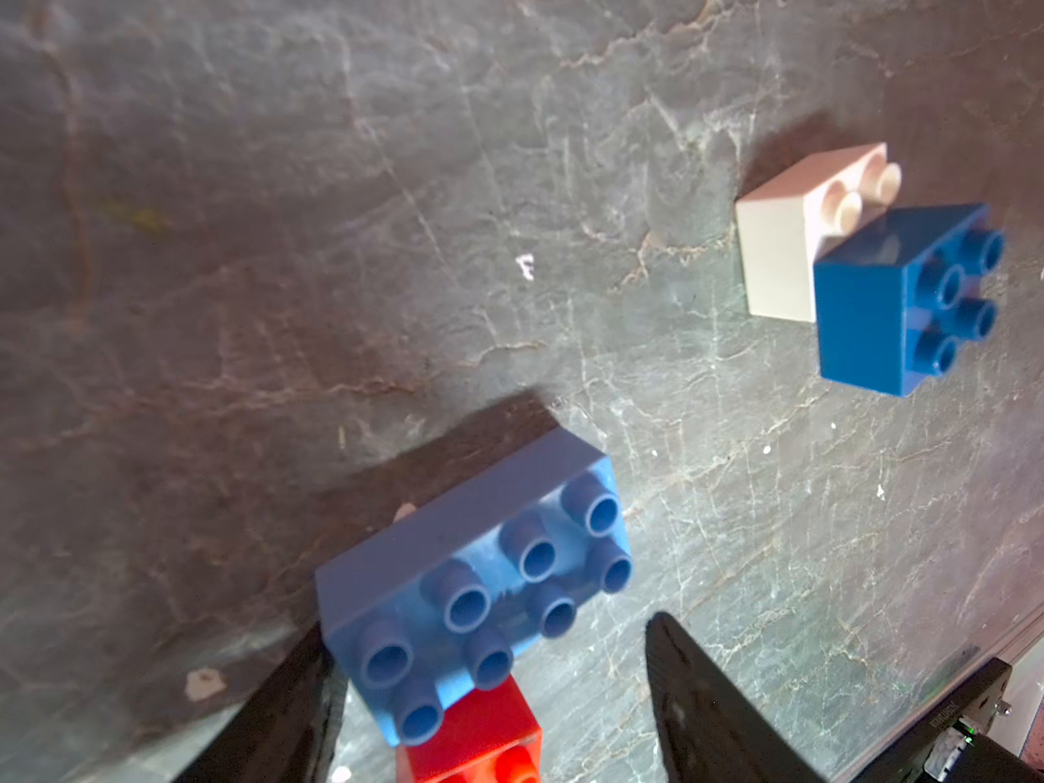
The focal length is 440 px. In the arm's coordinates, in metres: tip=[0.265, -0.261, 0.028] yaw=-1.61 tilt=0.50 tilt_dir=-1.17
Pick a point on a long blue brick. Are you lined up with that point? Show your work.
Long blue brick: at (898, 284)
Where the gripper would land: (495, 638)
Offset right in the picture: about 0.089 m
Offset up in the picture: about 0.070 m
Picture right, in the arm's axes = (cos(yaw), sin(yaw)) = (cos(-1.61), sin(-1.61)) = (-0.039, -0.999)
Picture up, in the arm's axes = (-sin(yaw), cos(yaw)) = (0.999, -0.039)
Move = offset right * picture right + offset up * picture up = 0.089 * (-0.039, -0.999) + 0.070 * (0.999, -0.039) = (0.066, -0.092) m
Goal = tip + move = (0.265, -0.261) + (0.066, -0.092) = (0.331, -0.353) m
Length of the move = sqrt(0.066^2 + (-0.092)^2) = 0.113 m
Lined up (within 0.02 m)? 0.113 >= 0.02, so no
